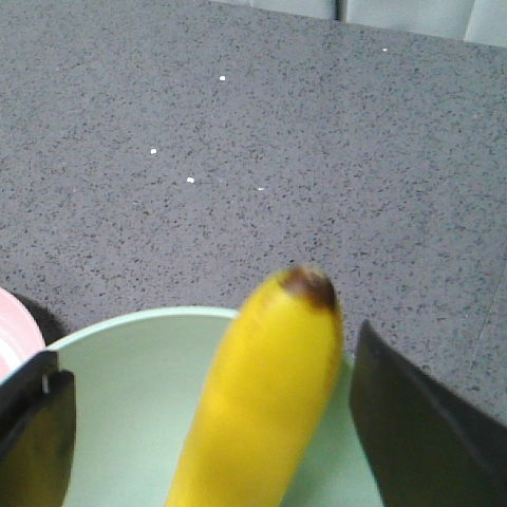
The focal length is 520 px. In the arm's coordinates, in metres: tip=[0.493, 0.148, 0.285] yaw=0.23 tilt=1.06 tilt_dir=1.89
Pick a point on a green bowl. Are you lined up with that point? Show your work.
Green bowl: pixel (141, 363)
Where the gripper would land, going straight down: (239, 455)
Error right in the picture: about -0.044 m
Error up in the picture: about 0.051 m
Picture right, in the arm's axes = (cos(yaw), sin(yaw)) = (cos(0.23), sin(0.23)) = (0.974, 0.228)
Picture up, in the arm's axes = (-sin(yaw), cos(yaw)) = (-0.228, 0.974)
Move = error right * picture right + error up * picture up = -0.044 * (0.974, 0.228) + 0.051 * (-0.228, 0.974) = (-0.054, 0.040) m
Target = tip + move = (0.493, 0.148) + (-0.054, 0.040) = (0.439, 0.188) m
Length of the move = sqrt((-0.054)^2 + 0.040^2) = 0.067 m
Lined up (within 0.02 m)? 0.067 >= 0.02, so no
